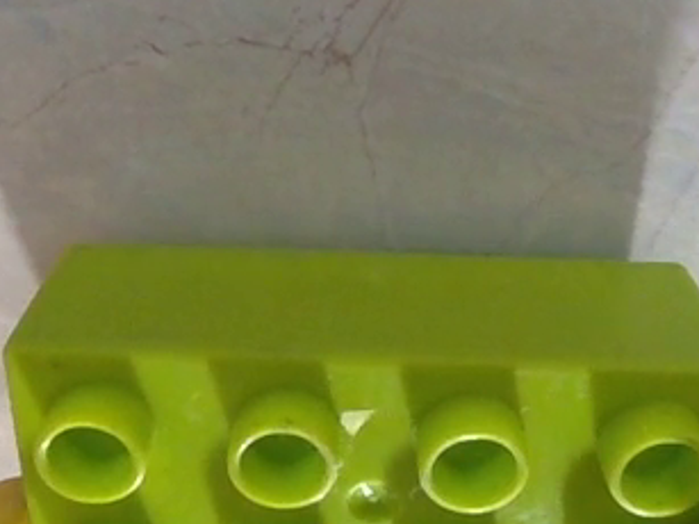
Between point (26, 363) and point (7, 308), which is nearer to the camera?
point (26, 363)

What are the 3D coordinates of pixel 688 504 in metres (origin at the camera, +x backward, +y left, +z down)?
(-0.083, -0.031, 0.022)

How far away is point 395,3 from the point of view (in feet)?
0.284

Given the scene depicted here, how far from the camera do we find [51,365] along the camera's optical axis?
3.18 inches

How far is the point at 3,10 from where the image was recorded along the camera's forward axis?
87 mm

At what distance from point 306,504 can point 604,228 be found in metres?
0.044

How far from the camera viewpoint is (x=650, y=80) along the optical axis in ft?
0.296

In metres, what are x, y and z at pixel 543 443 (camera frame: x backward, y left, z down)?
(-0.084, -0.018, 0.017)

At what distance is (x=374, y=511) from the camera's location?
88mm

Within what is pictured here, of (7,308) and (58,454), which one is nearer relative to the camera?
(58,454)

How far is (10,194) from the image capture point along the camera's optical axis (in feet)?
0.318

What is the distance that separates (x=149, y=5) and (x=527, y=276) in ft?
0.155

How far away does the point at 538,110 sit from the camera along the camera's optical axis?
0.092 meters

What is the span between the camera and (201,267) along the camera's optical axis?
9.3cm

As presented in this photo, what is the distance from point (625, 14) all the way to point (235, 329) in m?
0.049

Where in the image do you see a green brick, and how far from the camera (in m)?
(374,475), 0.086 m
